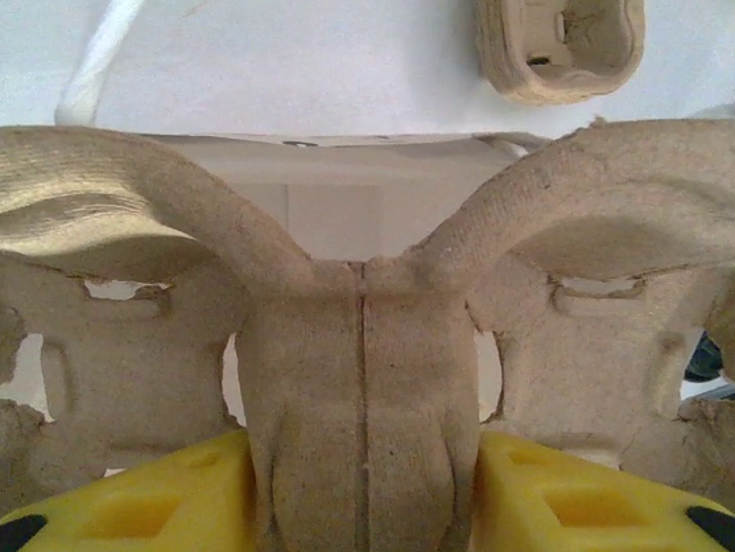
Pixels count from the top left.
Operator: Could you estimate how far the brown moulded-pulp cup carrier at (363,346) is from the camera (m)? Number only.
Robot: 0.07
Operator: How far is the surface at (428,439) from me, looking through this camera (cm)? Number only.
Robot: 7
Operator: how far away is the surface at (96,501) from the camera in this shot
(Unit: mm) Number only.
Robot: 67
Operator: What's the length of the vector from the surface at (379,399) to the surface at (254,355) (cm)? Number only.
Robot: 2
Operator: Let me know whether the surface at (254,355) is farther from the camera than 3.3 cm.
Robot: Yep.
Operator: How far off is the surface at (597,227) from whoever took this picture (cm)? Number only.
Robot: 8
